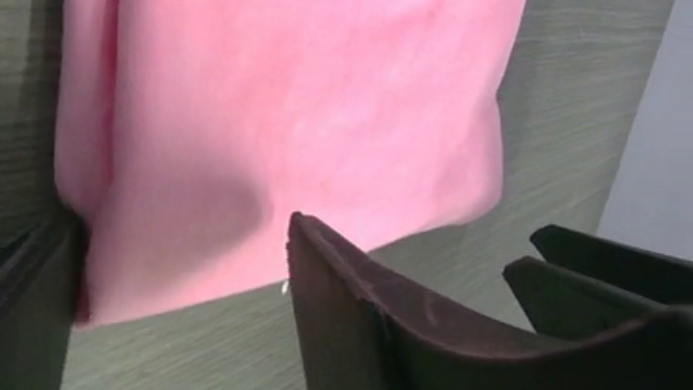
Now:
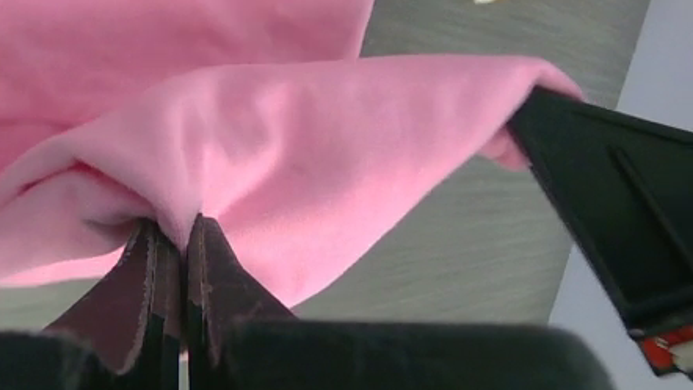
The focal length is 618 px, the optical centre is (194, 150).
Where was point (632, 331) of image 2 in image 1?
moved
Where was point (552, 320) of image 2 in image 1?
[612, 191]
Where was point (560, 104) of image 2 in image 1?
moved
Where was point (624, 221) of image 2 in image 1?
out of view
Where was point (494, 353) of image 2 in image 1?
on the gripper
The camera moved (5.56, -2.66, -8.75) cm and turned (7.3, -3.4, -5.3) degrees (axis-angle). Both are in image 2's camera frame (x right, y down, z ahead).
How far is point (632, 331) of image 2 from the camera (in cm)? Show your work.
In image 1: it moved, so can't triangulate
Estimated depth ≈ 18.2 cm
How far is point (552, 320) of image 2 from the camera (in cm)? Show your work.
In image 1: (612, 191)
Lens distortion: small
With the camera's turn undone = (612, 191) rotated by (-7.3, 3.4, 5.3) degrees = (668, 318)
Shift in x = 668 − 552 = 116 px
Pixels from centre = 668 − 194 = 474 px
Depth = (focal length × move right − pixels from centre × move ahead) / shift = (618 × 5.56 − 474 × (-8.75)) / 116 = (3436.08 − (-4147.5)) / 116 = 7583.58 / 116 = 65.4 cm
